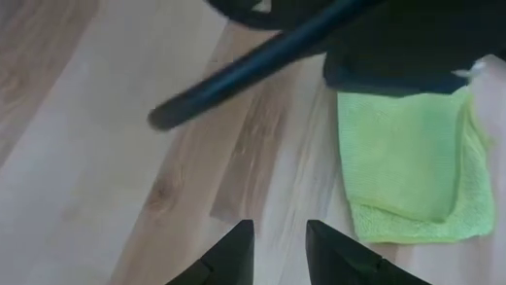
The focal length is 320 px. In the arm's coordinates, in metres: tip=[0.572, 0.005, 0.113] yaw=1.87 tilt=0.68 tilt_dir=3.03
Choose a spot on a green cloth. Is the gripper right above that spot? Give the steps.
Green cloth: at (414, 140)
Where the gripper would land: (212, 244)
Offset right in the picture ~ 0.183 m
Offset up in the picture ~ 0.095 m
Picture right, in the arm's axes = (cos(yaw), sin(yaw)) = (cos(1.87), sin(1.87)) = (-0.295, 0.956)
Picture up, in the arm's axes = (-sin(yaw), cos(yaw)) = (-0.956, -0.295)
Move = offset right * picture right + offset up * picture up = 0.183 * (-0.295, 0.956) + 0.095 * (-0.956, -0.295) = (-0.145, 0.147) m
Goal = tip + move = (0.572, 0.005) + (-0.145, 0.147) = (0.427, 0.152) m
Distance to move = sqrt((-0.145)**2 + 0.147**2) = 0.206 m
Lined up (within 0.02 m)? 0.206 >= 0.02, so no
